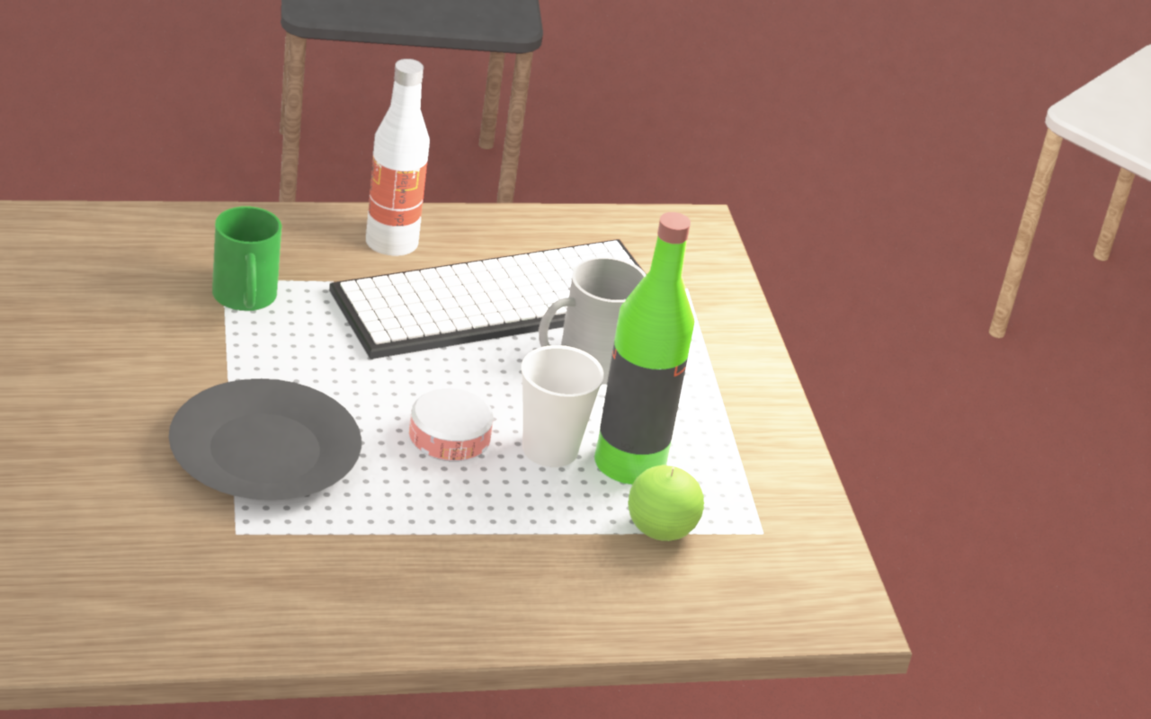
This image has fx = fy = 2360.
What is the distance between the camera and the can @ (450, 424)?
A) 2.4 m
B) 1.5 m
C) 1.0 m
A) 2.4 m
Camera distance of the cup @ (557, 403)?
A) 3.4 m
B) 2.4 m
B) 2.4 m
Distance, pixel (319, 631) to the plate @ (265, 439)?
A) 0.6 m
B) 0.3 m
B) 0.3 m
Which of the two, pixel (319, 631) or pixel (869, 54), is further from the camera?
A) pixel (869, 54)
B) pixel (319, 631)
A) pixel (869, 54)
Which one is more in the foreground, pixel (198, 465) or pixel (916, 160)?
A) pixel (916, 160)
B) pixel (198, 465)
B) pixel (198, 465)
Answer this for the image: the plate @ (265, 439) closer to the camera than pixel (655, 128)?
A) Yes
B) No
A) Yes
